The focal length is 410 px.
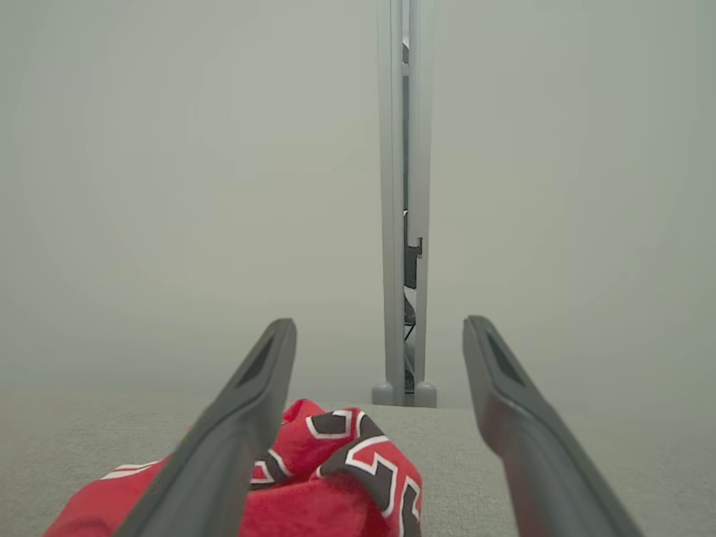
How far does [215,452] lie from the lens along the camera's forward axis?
0.223ft

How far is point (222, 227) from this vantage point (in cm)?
66.5

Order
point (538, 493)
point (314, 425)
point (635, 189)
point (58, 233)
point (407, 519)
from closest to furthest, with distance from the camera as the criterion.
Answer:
point (538, 493), point (407, 519), point (314, 425), point (635, 189), point (58, 233)

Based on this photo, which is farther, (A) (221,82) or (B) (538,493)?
(A) (221,82)

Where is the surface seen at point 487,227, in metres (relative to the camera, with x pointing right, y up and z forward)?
(0.195, 0.061, 0.616)

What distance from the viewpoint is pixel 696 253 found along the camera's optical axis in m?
0.563

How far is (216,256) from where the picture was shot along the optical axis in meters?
0.676

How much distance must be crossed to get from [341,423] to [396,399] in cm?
54.0

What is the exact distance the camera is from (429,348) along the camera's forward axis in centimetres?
67.3

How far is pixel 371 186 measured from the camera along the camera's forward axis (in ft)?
2.060

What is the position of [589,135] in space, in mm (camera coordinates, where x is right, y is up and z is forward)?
(319, 184, 564)

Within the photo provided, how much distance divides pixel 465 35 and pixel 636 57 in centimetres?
22.5

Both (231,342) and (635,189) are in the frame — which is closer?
(635,189)

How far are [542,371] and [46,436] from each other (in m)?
0.644

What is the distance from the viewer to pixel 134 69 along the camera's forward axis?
2.056 feet

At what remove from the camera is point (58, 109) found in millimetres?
650

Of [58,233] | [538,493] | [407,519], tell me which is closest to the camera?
[538,493]

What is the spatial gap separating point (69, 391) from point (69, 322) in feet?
0.983

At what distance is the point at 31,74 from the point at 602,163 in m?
0.849

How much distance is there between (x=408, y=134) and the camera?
0.619m

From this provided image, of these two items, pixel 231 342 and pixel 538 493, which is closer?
pixel 538 493

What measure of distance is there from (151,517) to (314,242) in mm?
605

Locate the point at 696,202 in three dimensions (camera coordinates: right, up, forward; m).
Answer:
(0.470, 0.092, 0.551)
